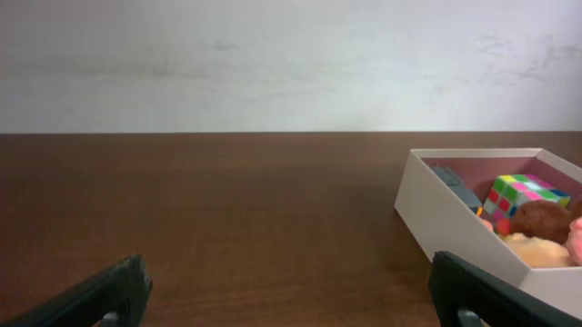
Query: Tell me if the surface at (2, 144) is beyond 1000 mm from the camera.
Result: nope
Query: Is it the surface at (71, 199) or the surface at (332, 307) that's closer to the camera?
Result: The surface at (332, 307) is nearer the lens.
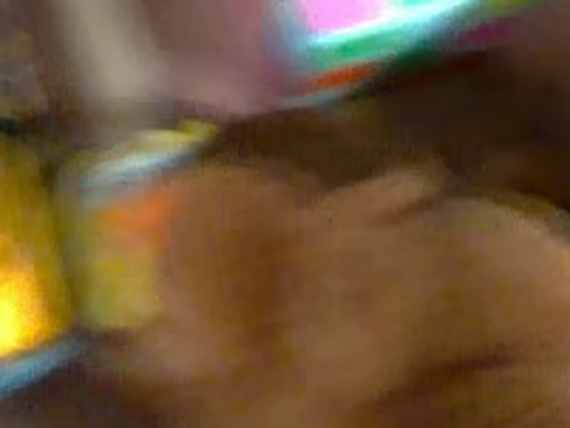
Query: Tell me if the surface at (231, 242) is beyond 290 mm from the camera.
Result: nope
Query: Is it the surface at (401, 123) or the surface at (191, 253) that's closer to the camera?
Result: The surface at (191, 253) is nearer the lens.
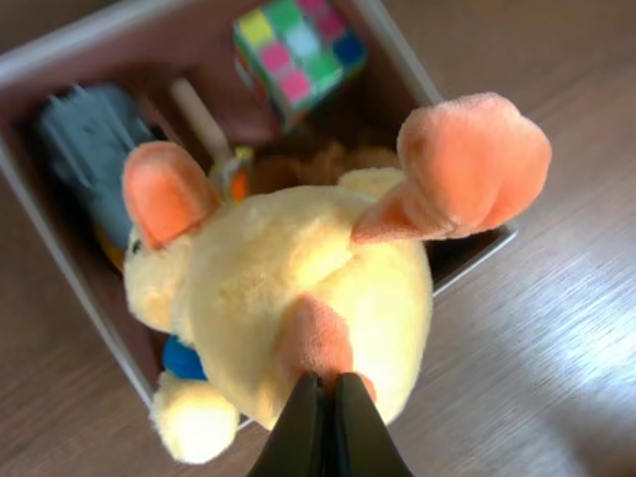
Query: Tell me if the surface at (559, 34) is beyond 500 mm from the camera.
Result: nope
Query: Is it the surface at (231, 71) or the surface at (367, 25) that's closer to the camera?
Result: The surface at (367, 25) is nearer the lens.
